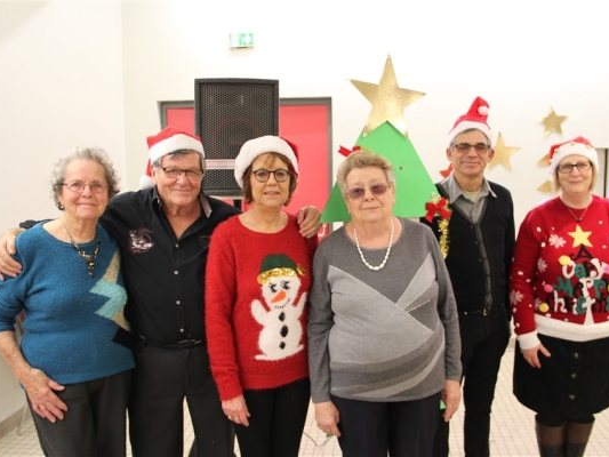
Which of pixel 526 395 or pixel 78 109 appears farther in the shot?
pixel 78 109

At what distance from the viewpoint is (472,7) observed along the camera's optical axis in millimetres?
3476

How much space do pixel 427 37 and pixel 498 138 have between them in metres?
0.99

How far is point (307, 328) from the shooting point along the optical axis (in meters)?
1.41

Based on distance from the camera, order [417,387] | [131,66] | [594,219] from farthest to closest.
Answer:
[131,66] > [594,219] > [417,387]

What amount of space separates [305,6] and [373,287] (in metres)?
2.99

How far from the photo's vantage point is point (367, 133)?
70.3 inches

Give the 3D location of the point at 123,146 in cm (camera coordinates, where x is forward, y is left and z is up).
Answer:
(386, 155, 70)

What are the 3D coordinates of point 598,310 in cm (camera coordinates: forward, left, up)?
(166, -112, -31)

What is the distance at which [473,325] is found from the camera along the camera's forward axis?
5.68 feet

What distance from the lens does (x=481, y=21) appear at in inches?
137

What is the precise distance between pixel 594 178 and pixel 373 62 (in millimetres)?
2240

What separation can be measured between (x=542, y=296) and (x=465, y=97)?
2265 millimetres

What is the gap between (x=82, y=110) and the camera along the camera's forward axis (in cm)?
324

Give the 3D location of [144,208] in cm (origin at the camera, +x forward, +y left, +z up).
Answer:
(156, 55, 7)

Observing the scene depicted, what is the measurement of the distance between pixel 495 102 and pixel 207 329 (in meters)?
3.13

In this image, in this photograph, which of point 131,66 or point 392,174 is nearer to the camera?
point 392,174

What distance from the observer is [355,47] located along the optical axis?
3.55 meters

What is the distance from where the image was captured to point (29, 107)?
2661 millimetres

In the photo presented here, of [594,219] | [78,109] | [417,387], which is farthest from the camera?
[78,109]

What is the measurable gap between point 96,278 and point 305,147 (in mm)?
2558

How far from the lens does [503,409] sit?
2.70m

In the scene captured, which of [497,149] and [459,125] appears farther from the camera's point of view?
[497,149]
